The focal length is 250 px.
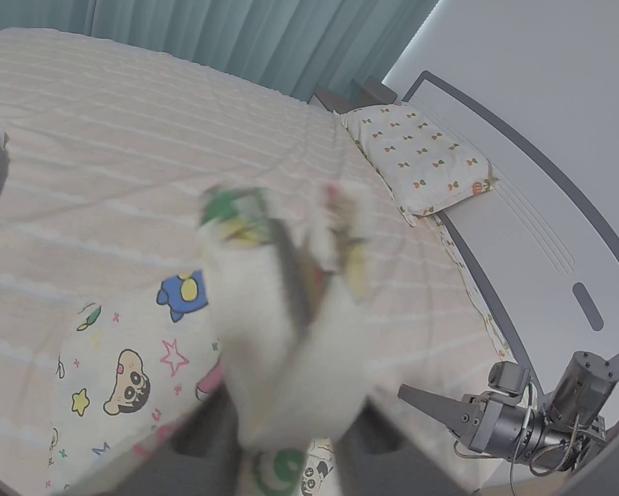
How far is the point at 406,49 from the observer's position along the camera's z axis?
125.2cm

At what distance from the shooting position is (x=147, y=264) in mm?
290

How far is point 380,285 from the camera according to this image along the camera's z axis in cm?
50.5

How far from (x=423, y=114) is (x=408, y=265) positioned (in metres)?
0.93

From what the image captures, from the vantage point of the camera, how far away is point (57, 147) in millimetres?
295

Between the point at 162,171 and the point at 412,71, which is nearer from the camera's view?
the point at 162,171

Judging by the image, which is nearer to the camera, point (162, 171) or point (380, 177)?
point (162, 171)

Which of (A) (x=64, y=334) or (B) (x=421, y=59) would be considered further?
(B) (x=421, y=59)

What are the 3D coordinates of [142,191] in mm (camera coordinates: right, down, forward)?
(-266, -87, 346)

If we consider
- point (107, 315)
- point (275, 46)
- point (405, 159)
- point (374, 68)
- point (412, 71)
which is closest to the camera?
point (107, 315)

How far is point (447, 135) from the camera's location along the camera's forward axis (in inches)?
36.90

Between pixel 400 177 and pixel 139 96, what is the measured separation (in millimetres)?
848

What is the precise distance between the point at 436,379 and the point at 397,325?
13.3 cm

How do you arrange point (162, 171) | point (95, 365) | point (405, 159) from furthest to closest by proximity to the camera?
point (405, 159)
point (162, 171)
point (95, 365)

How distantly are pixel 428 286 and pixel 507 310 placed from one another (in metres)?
0.40

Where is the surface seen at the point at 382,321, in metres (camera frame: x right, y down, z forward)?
(0.133, 0.134, 0.448)

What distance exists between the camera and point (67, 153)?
0.990 ft

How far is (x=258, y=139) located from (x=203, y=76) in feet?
1.46

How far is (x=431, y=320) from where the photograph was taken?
524 millimetres

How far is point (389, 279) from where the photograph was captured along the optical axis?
53.0 cm

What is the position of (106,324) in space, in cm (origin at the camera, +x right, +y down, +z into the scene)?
(-20.0, 8.1, 20.2)

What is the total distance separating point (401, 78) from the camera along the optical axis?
1.28 metres

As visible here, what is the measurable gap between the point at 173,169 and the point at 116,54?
27.56 inches
